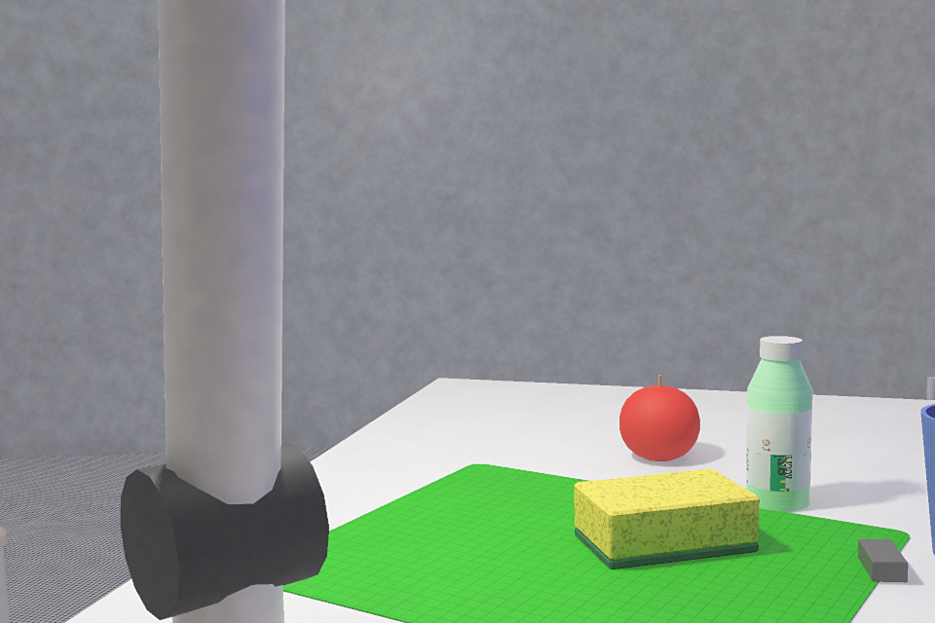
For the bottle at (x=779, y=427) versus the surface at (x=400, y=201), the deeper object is the surface at (x=400, y=201).
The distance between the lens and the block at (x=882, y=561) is 28.0 inches.
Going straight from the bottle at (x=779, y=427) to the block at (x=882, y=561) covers 5.8 inches.
